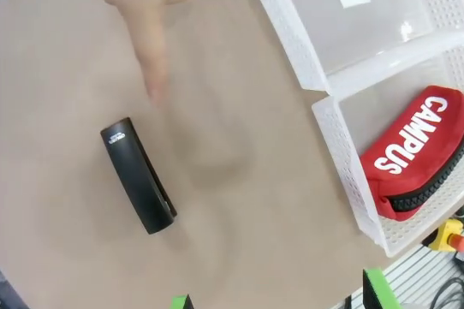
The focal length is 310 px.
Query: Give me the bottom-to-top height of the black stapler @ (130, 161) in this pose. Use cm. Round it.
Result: approx. 5cm
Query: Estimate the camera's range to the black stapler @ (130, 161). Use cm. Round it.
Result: approx. 27cm
